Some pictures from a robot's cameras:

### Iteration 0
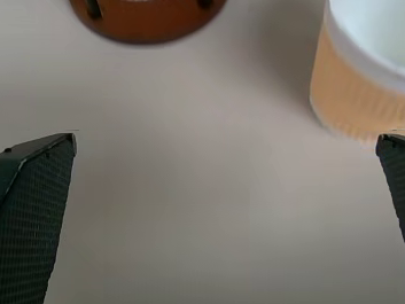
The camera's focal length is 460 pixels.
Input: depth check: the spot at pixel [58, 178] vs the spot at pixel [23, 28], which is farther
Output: the spot at pixel [23, 28]
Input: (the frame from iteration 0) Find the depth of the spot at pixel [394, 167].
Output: ~97 millimeters
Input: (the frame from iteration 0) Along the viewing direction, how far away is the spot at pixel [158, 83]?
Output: ~249 millimeters

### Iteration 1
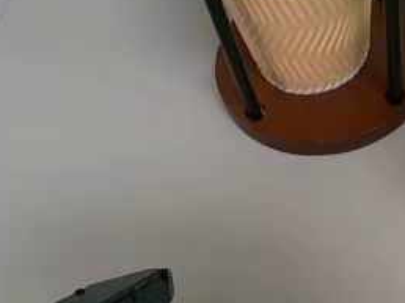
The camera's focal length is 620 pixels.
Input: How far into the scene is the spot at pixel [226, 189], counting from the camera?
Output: ~280 millimeters
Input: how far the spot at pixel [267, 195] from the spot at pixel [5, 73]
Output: ~169 millimeters
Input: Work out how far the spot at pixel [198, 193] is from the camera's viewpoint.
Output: ~282 millimeters
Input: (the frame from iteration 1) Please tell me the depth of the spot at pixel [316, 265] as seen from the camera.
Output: ~246 millimeters

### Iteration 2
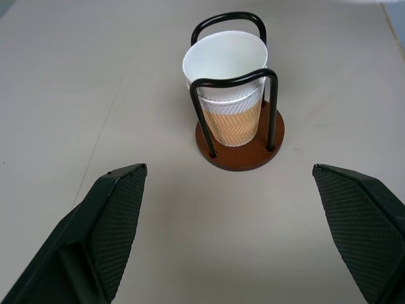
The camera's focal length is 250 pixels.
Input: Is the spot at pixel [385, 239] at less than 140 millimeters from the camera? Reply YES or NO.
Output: YES
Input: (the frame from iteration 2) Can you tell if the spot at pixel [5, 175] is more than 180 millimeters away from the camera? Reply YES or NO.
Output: YES
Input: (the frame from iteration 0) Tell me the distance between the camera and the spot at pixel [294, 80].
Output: ~247 millimeters
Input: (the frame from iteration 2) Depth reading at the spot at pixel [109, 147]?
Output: ~330 millimeters
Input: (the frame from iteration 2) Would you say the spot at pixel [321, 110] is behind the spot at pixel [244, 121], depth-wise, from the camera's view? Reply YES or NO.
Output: YES
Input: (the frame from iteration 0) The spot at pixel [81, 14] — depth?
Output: ~254 millimeters
